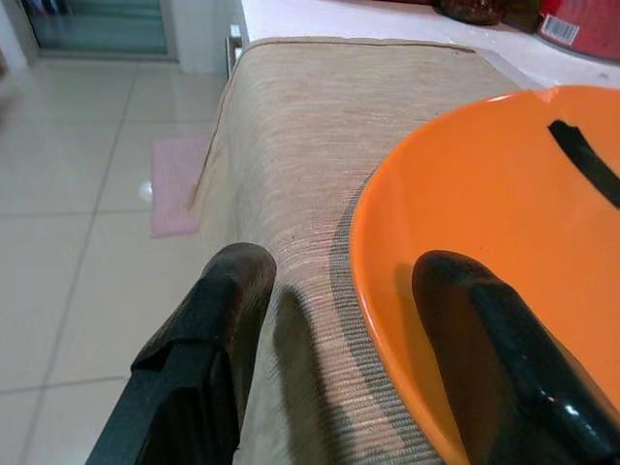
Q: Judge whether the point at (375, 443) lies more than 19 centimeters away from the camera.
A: No
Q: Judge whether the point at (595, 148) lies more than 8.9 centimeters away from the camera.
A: Yes
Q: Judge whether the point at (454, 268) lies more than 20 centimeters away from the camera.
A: No
